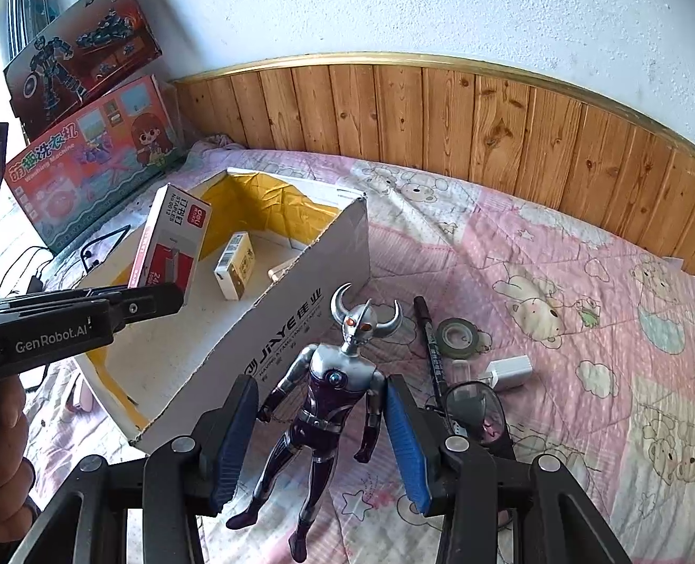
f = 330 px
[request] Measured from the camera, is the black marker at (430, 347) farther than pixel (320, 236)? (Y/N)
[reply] Y
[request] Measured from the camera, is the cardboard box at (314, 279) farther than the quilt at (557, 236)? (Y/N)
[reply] N
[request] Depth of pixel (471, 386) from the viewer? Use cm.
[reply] 26.3
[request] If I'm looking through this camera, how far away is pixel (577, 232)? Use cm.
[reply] 44.2
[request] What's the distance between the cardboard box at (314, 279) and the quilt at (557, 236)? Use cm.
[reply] 40.7
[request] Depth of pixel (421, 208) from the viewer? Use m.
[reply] 0.508
